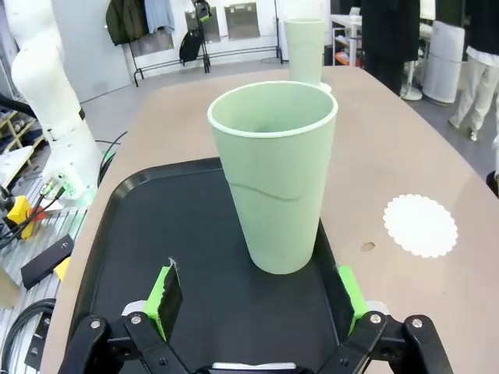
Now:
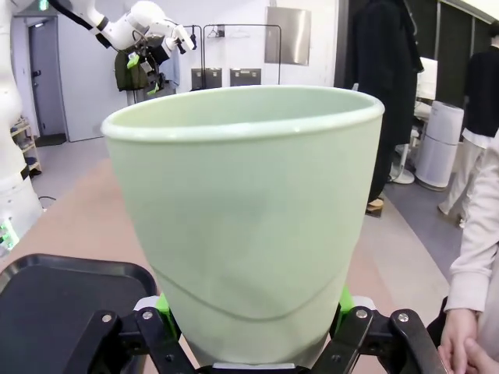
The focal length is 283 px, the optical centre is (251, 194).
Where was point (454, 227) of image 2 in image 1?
[466, 139]
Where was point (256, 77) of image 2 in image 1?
[251, 11]
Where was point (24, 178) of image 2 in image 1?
[82, 118]
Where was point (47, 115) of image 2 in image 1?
hidden
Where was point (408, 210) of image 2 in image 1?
hidden
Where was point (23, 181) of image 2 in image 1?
[82, 122]
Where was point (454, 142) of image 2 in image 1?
[458, 60]
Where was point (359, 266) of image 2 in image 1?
[434, 139]
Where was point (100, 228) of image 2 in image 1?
[201, 137]
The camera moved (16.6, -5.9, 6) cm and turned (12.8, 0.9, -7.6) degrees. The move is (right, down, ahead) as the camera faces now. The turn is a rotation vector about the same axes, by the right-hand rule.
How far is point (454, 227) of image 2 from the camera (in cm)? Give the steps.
In image 1: (466, 139)
Lens distortion: too large to triangulate
Depth ≈ 189.3 cm
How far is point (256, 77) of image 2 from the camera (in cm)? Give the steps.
In image 1: (251, 11)
Lens distortion: too large to triangulate
Depth ≈ 359.0 cm
